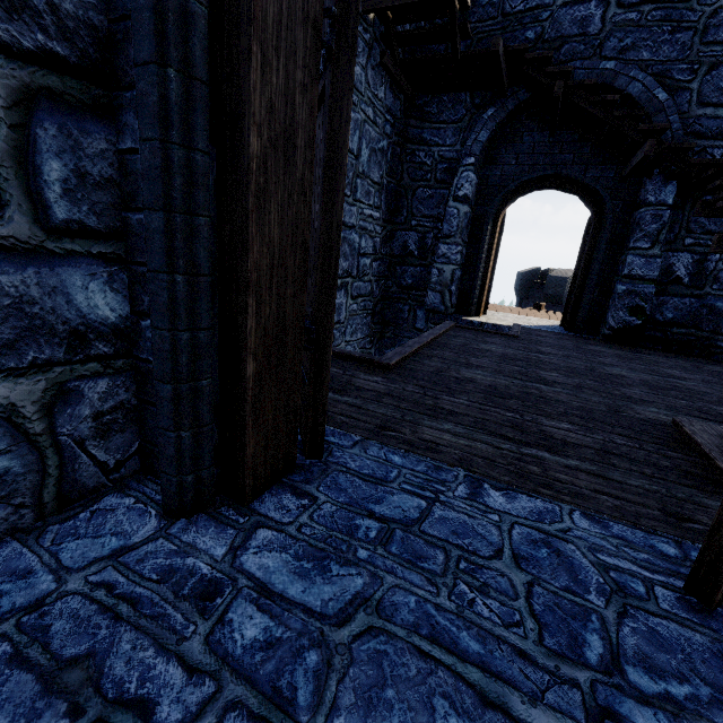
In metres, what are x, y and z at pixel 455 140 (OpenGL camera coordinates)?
(1.82, 4.25, -6.96)

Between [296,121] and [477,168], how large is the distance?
6.83m

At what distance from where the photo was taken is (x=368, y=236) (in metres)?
7.00

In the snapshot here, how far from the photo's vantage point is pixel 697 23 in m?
5.30

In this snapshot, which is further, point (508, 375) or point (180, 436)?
point (508, 375)

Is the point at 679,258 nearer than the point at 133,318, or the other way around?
the point at 133,318

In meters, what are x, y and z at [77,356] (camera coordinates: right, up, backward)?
(-1.02, 0.02, -1.29)

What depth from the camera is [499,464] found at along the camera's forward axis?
201 cm

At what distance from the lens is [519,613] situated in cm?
116

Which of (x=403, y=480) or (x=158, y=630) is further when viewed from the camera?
(x=403, y=480)

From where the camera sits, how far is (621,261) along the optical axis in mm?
6453

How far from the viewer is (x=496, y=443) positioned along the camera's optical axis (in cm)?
225

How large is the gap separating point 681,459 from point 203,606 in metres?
2.80

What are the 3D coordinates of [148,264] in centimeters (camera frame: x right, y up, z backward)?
(-67, 30, -114)

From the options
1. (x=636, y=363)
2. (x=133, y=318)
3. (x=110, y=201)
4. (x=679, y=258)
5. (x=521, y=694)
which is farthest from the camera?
(x=679, y=258)

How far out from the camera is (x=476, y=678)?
962 mm

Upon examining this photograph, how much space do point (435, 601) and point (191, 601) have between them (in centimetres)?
76

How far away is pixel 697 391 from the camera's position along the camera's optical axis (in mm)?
3904

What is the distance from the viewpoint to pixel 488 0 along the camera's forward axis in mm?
6277

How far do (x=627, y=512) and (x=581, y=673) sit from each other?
980 millimetres

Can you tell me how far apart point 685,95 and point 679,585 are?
7.45m

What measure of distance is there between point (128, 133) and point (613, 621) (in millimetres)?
2284

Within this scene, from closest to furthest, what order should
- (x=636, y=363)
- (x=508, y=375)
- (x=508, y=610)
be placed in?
(x=508, y=610), (x=508, y=375), (x=636, y=363)
